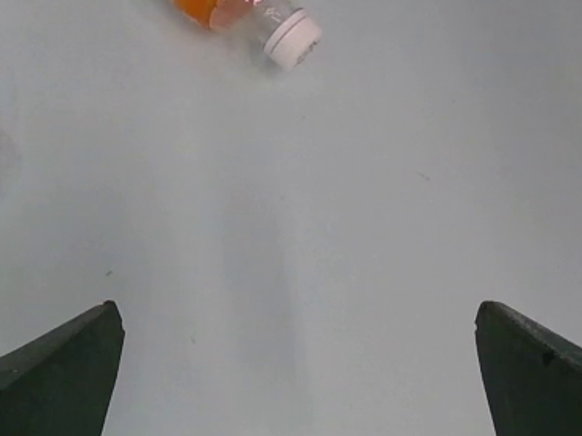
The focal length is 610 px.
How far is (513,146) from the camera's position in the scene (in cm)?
37.9

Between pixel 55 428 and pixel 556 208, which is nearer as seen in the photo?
pixel 55 428

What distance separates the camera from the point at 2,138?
31.5cm

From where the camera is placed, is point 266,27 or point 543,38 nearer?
point 266,27

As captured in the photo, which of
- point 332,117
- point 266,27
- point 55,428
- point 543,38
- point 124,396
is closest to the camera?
point 55,428

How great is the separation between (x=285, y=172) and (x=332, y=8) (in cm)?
10.8

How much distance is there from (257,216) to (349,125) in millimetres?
78

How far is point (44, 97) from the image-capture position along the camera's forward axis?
32.4 centimetres

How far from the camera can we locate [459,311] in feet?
1.145

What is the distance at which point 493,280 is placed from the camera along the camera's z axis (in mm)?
357

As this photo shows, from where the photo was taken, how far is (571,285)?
368 millimetres

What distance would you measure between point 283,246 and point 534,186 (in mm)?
164

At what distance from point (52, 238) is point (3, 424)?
229 mm

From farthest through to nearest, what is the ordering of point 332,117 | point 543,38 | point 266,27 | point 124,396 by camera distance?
point 543,38, point 332,117, point 266,27, point 124,396

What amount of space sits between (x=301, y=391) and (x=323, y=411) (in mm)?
16

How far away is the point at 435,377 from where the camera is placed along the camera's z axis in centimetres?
33.8

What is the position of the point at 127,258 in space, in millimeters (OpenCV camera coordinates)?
(-84, 21, 316)

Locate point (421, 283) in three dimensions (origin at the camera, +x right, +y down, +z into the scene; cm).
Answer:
(7.5, 3.8, 34.8)

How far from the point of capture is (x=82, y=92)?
0.329 meters

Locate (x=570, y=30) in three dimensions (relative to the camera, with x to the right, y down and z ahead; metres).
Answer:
(0.186, -0.125, 0.406)

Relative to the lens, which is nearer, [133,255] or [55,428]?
[55,428]

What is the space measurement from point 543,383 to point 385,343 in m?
0.237

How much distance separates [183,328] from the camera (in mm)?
315
